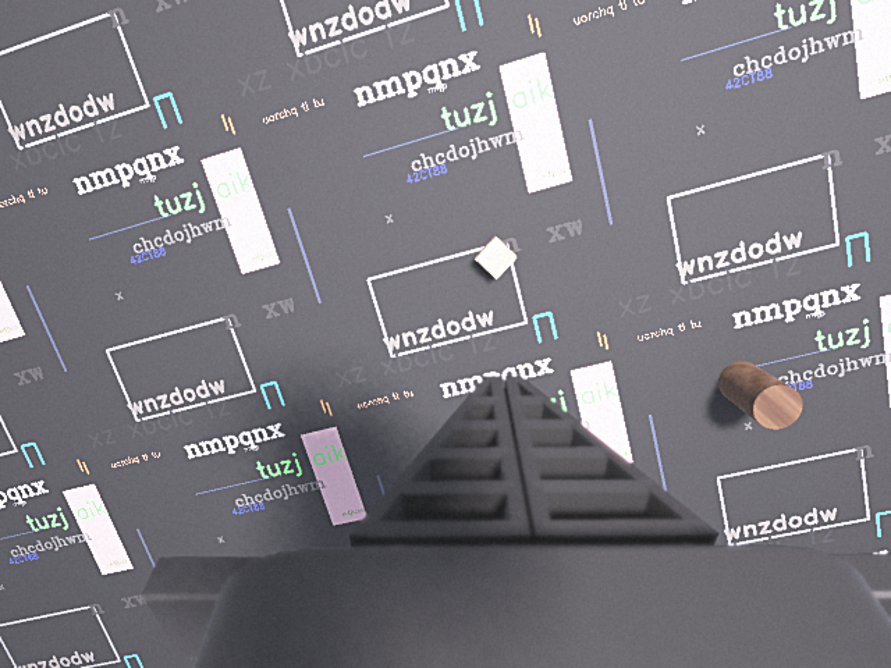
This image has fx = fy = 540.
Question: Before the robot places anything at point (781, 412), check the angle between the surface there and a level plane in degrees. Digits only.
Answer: 0

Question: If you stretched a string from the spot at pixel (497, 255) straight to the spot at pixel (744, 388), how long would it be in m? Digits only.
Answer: 0.17

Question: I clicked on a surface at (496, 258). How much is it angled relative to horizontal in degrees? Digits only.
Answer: 0

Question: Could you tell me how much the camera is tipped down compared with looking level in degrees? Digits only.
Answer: 76

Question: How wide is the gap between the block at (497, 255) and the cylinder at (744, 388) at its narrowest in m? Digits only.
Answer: 0.16

